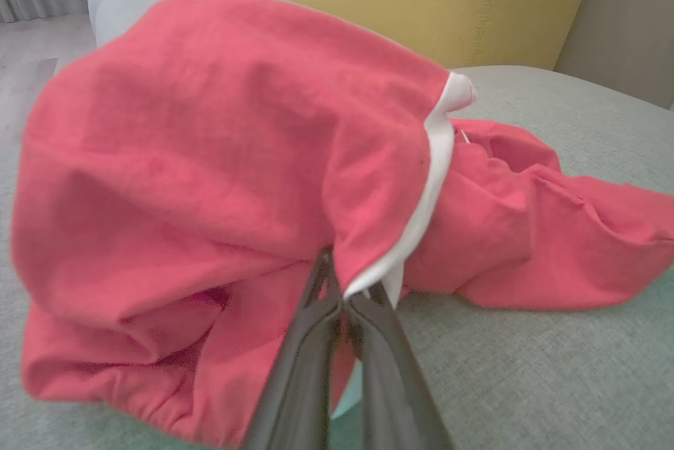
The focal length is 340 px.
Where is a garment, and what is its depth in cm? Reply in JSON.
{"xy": [244, 141], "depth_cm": 8.7}
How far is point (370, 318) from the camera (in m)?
0.075
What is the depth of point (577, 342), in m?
0.142
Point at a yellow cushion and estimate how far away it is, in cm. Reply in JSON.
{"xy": [477, 16], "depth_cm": 58.8}
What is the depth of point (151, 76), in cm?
8.3
